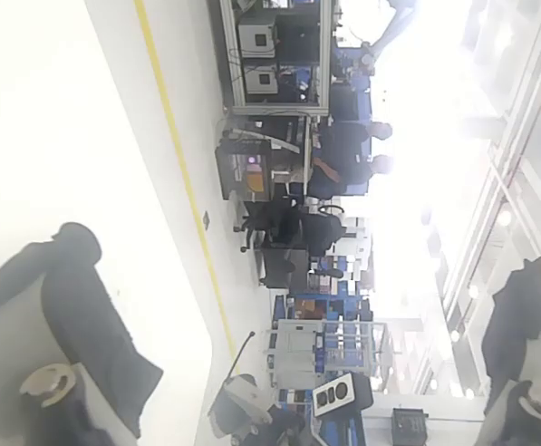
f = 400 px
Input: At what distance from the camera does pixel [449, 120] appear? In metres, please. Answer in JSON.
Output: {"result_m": 6.114}
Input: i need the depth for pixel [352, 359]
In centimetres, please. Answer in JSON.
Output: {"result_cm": 579.0}
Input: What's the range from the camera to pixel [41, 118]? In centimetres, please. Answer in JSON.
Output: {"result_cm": 39.9}
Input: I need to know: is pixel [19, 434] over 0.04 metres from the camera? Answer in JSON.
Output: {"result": true}
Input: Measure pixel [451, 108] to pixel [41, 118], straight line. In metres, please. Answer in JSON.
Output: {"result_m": 6.840}
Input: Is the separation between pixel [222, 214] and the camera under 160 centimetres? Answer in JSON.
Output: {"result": false}
